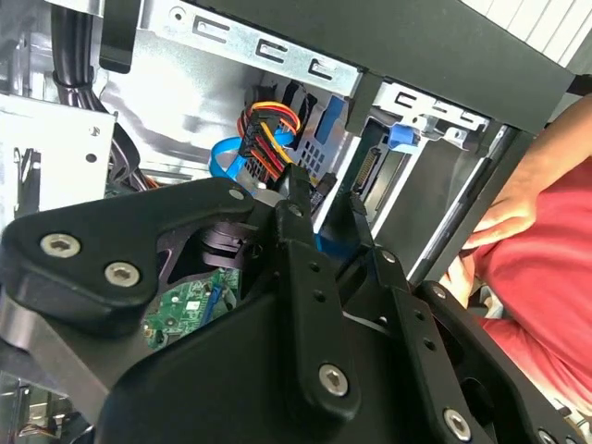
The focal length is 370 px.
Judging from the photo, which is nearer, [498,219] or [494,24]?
[494,24]

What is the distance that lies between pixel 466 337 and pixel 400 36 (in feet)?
0.372

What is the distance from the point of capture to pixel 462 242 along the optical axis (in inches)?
9.57

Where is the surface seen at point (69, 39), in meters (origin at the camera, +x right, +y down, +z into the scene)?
(-0.077, -0.062, 0.124)

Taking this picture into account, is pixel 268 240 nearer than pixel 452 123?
Yes

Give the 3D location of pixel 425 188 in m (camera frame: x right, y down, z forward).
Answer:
(0.094, -0.023, 0.262)

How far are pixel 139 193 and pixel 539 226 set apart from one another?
32.22 inches

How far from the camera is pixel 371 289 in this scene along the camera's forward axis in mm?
109

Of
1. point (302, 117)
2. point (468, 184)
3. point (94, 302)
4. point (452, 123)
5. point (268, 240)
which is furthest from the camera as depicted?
point (302, 117)

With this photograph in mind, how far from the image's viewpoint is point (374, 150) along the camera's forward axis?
7.83 inches

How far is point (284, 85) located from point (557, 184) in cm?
67.6

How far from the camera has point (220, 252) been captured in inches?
4.26

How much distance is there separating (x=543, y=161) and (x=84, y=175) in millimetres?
573

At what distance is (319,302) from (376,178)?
0.140 metres

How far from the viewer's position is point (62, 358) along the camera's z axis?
0.200 ft

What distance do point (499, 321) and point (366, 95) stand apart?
836 millimetres

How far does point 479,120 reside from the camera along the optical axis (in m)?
0.193

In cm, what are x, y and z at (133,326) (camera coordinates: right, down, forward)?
(-2.9, 1.9, 6.7)

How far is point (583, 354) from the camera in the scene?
2.148 feet

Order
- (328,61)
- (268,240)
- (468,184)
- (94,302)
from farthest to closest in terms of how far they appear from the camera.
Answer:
(468,184) → (328,61) → (268,240) → (94,302)

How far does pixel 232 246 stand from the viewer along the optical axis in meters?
0.109

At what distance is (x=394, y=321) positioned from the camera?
3.61 inches

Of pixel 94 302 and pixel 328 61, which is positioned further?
pixel 328 61
